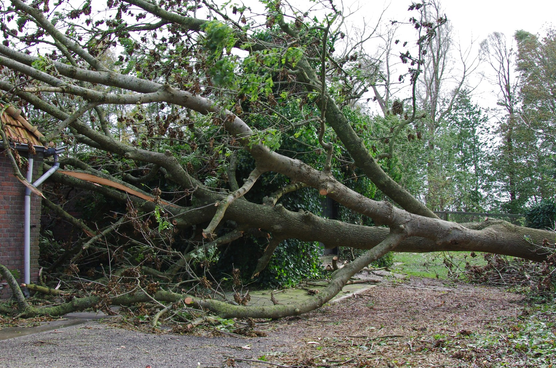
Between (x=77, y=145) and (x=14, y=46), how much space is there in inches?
98.5

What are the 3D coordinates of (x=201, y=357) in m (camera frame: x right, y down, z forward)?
(-0.69, 1.58, 4.89)

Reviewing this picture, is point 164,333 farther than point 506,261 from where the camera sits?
No

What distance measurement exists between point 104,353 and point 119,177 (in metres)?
4.78

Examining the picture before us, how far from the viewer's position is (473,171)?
31716mm

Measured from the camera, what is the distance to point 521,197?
29.9 metres

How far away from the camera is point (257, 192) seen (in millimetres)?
9936

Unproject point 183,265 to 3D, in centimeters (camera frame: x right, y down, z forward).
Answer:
(-139, 121, 790)

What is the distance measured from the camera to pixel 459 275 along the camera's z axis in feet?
38.5

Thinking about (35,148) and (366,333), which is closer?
(366,333)

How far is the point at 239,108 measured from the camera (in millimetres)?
6476

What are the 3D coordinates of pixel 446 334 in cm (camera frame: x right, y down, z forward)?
(189, 169, 607)

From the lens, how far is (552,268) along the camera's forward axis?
27.9ft

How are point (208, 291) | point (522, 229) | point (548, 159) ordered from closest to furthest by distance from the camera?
point (208, 291) → point (522, 229) → point (548, 159)

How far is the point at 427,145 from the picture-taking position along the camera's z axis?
2676cm

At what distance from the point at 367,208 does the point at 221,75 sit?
338 cm

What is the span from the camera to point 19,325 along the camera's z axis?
6410 millimetres

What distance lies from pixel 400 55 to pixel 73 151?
6.23 metres

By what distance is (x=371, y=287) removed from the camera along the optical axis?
1030 centimetres

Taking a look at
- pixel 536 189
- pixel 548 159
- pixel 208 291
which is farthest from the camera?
pixel 536 189

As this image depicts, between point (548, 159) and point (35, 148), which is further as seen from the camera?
point (548, 159)

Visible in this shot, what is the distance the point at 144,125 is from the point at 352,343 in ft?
17.2

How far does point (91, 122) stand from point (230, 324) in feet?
15.9
